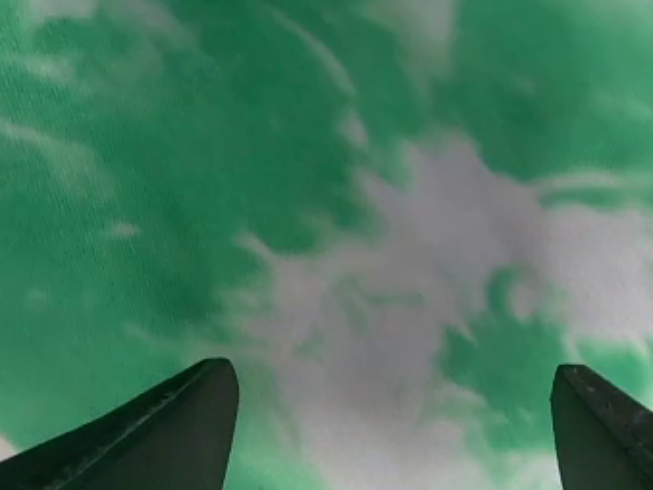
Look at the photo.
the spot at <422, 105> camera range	14 cm
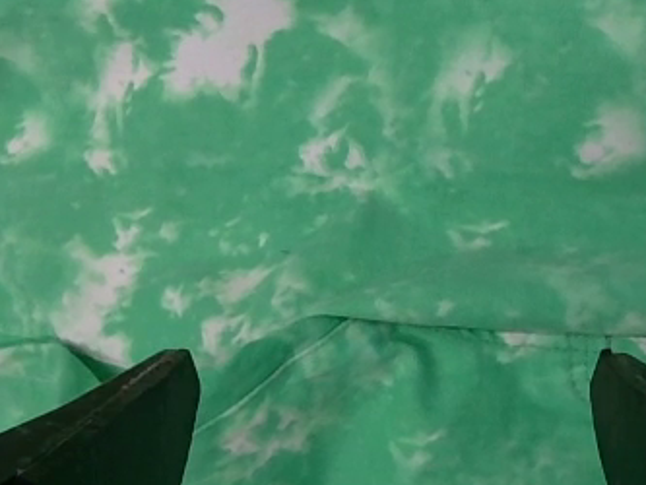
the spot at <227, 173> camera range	35 cm
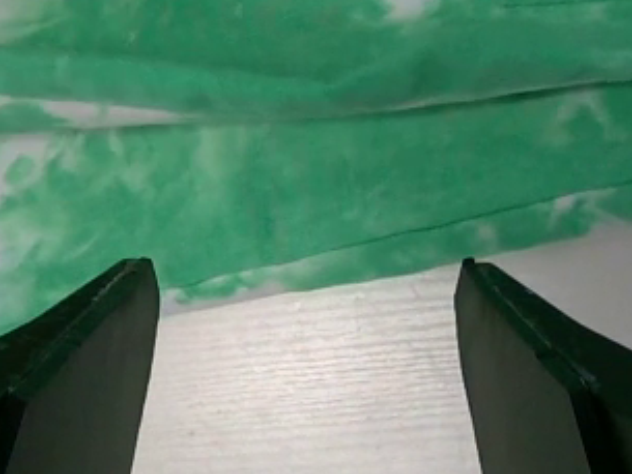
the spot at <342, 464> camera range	26 cm
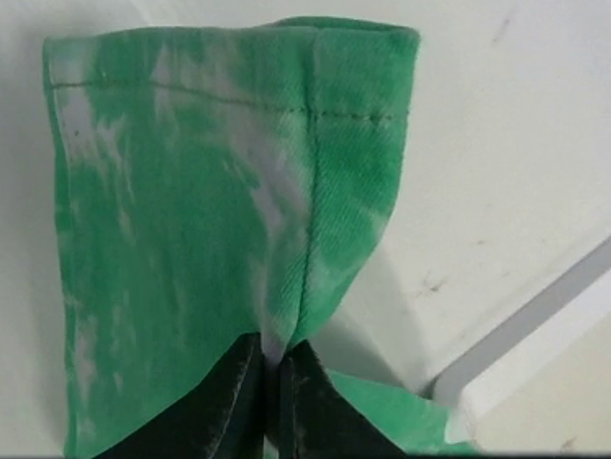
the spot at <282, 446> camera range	8 cm
